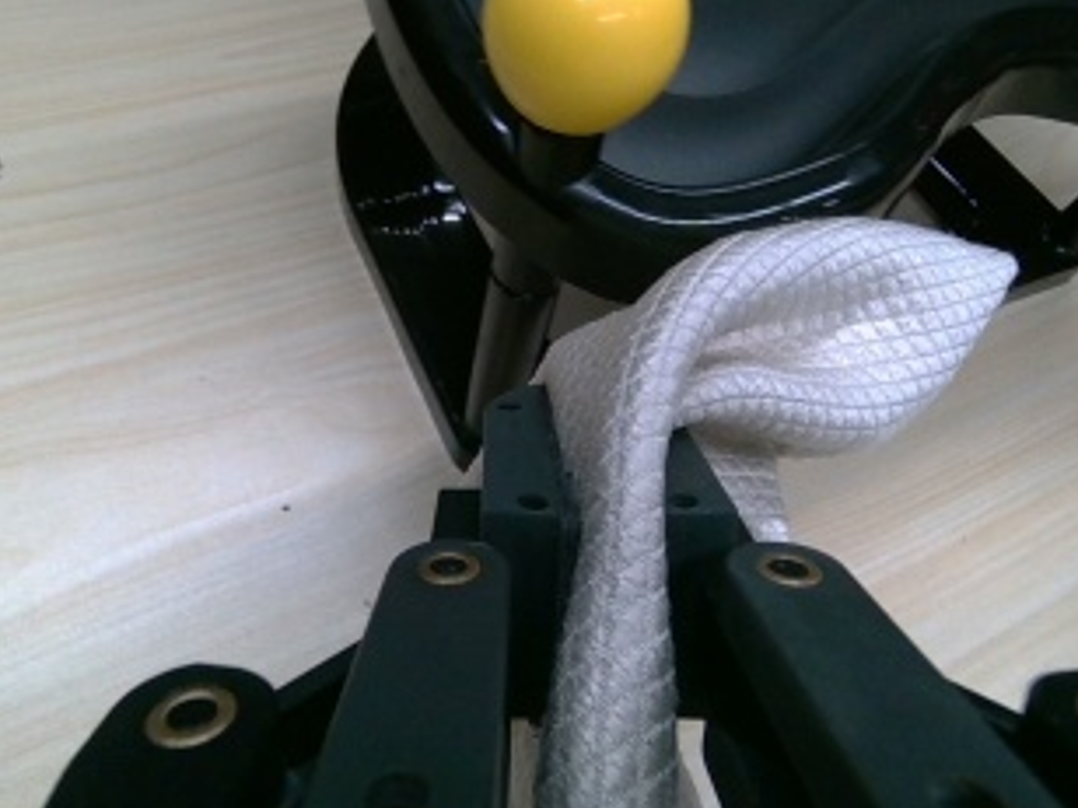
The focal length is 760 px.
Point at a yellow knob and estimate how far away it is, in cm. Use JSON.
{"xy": [582, 47], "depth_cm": 10.2}
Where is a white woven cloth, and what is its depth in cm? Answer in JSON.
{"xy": [803, 334], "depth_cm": 11.5}
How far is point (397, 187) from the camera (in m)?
0.257
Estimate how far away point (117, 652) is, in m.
0.189
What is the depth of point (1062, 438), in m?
0.263
